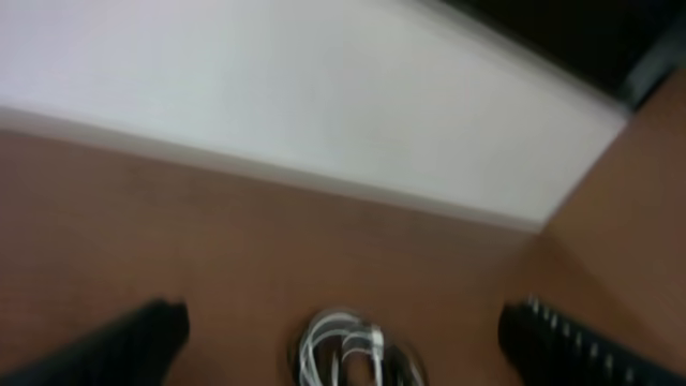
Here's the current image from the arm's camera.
Estimate, in the real 3D scene, the distance from pixel (653, 119) to pixel (372, 364). Reply in plain English.
=> Around 92.7 cm, point to point.
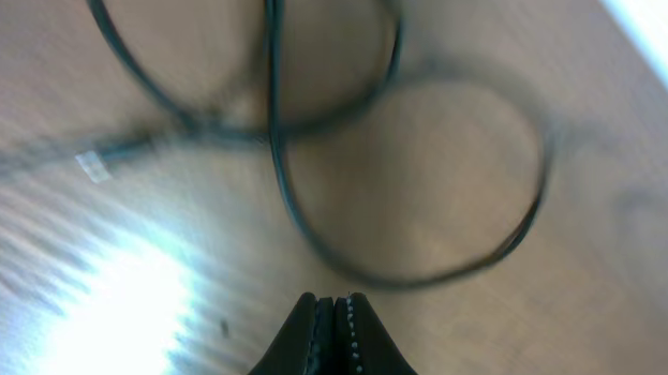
Estimate, in the real 3D scene, the distance from pixel (635, 251) to pixel (386, 137). Reply in plain English.
=> Around 23.7 cm, point to point.
